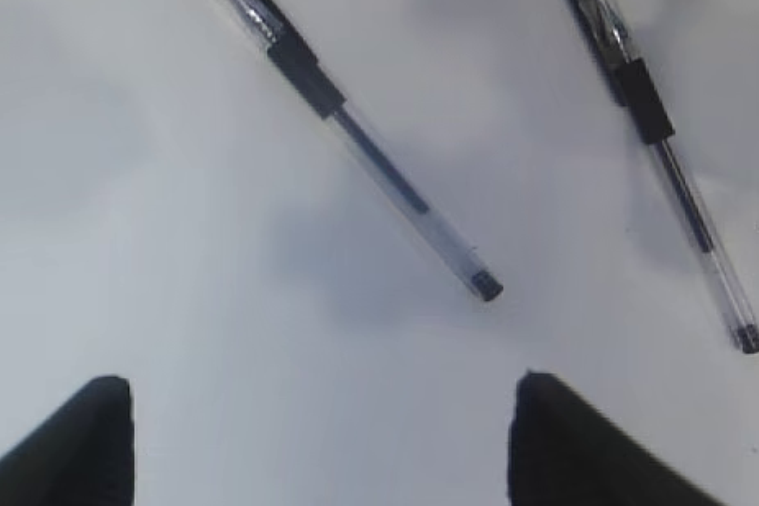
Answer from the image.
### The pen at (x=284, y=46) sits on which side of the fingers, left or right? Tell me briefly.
Left.

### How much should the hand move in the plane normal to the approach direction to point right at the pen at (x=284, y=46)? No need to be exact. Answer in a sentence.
It's 0.01 m left and 0.03 m up.

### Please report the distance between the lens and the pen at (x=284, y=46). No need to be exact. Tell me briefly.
0.26 m.

